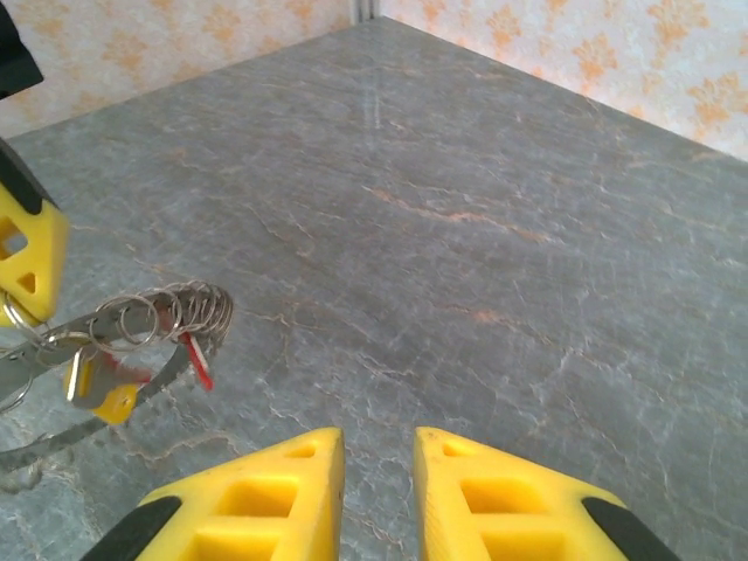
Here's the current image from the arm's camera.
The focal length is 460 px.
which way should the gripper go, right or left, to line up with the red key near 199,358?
left
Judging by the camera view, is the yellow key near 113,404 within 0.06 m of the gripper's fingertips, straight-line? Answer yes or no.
no
